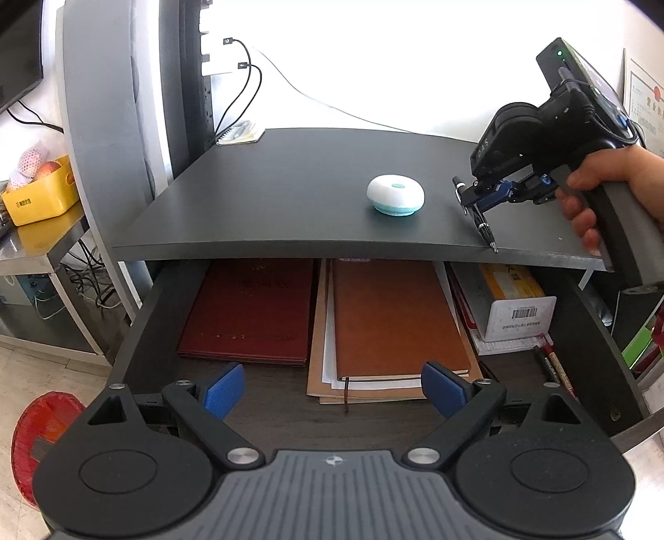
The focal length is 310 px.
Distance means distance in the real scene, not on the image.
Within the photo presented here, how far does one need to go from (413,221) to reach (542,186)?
0.434 feet

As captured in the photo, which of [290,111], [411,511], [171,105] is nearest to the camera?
[411,511]

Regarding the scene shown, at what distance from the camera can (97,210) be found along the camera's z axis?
1.530ft

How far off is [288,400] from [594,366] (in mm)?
354

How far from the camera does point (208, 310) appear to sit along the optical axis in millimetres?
358

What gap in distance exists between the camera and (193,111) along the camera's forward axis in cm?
46.5

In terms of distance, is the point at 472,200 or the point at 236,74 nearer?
the point at 472,200

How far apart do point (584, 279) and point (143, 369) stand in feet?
1.744

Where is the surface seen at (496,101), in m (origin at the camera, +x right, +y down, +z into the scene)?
(0.366, -0.435, 0.533)

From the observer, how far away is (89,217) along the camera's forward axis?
18.91 inches

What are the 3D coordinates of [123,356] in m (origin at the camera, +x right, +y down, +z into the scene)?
(-0.187, 0.057, 0.220)

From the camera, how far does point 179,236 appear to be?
0.260 metres

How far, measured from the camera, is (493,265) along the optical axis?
0.393 m

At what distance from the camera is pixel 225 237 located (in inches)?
10.16

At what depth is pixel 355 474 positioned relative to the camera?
0.177ft

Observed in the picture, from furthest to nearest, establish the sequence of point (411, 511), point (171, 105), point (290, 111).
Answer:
1. point (290, 111)
2. point (171, 105)
3. point (411, 511)

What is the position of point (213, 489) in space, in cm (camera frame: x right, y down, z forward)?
(-2.4, 3.9, 4.8)

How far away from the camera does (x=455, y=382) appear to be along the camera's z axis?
108 mm

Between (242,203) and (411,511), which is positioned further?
(242,203)

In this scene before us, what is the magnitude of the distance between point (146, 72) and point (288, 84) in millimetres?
298

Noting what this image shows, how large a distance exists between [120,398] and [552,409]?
138 mm

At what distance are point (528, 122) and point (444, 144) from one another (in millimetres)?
432

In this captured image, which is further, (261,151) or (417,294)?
(261,151)
